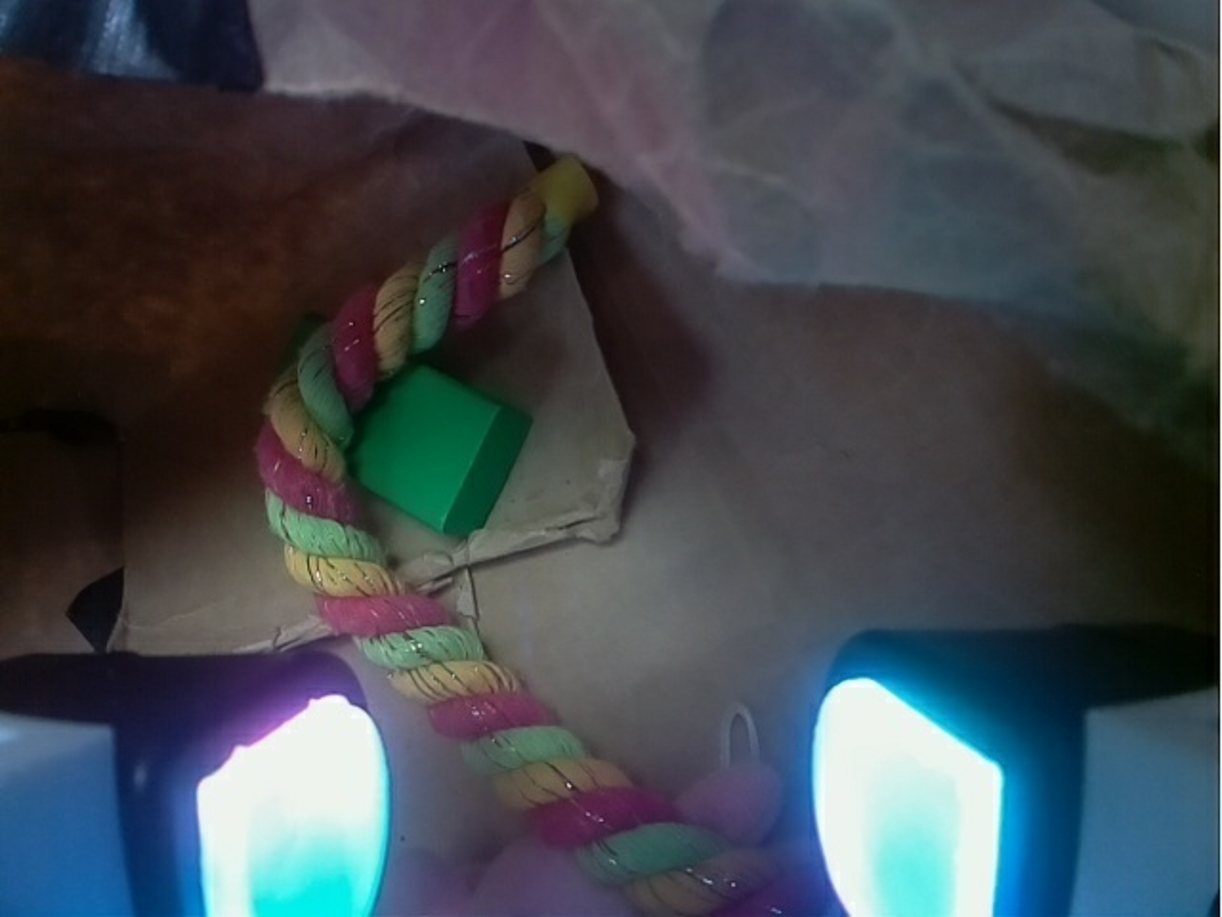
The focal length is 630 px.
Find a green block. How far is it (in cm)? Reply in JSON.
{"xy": [434, 447], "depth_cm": 12.6}
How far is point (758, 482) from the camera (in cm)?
11.9
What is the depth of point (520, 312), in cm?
13.8
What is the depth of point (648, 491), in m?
0.127
